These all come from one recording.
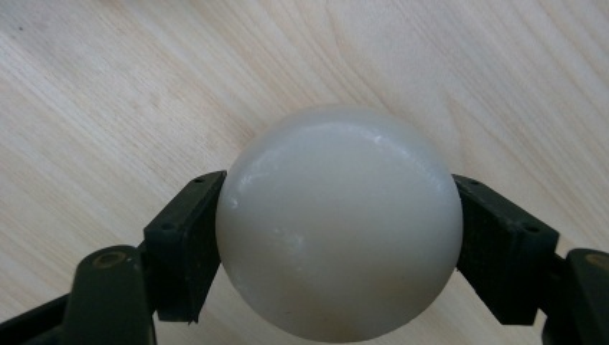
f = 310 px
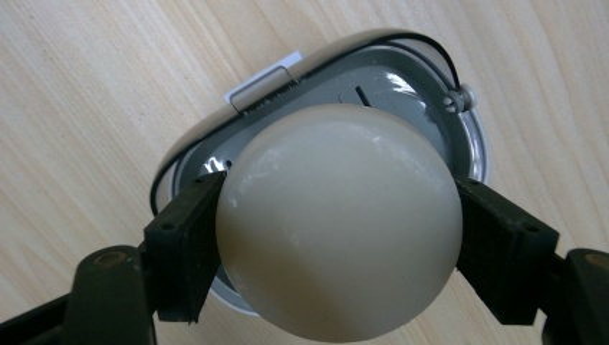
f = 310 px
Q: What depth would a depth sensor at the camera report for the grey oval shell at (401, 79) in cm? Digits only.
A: 13.0
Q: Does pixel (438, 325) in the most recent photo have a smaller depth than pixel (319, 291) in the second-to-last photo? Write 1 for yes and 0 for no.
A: 0
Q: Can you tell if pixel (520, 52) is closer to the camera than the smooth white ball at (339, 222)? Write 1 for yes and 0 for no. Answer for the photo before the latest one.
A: 0
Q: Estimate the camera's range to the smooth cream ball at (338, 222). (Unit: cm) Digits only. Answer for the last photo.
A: 7.5
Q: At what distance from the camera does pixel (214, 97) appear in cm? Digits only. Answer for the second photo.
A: 15.7
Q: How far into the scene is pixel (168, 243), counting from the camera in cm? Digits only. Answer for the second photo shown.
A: 6.6
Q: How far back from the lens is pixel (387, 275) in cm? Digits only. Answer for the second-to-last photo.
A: 7.8
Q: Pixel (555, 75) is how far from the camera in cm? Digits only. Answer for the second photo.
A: 15.8
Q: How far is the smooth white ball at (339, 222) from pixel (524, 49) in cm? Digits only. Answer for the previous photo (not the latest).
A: 11.8
